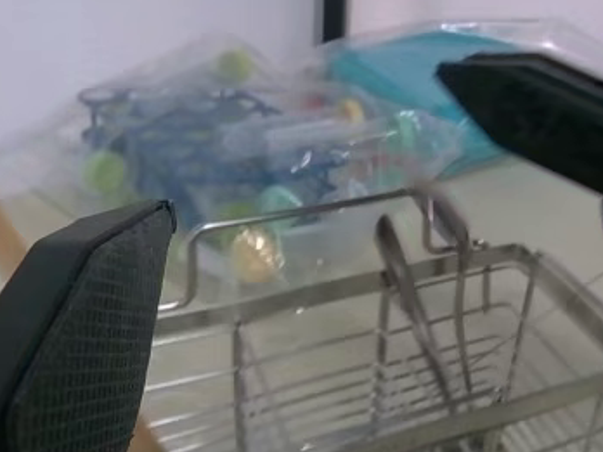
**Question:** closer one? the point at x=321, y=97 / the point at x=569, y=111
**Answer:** Looks like the point at x=569, y=111.

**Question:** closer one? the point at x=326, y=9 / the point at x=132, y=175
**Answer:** Looks like the point at x=132, y=175.

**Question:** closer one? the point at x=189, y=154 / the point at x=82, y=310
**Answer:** Looks like the point at x=82, y=310.

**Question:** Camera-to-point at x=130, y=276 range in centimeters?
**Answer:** Looks like 8.6 centimeters.

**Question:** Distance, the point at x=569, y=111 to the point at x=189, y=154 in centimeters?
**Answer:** That's roughly 38.1 centimeters.

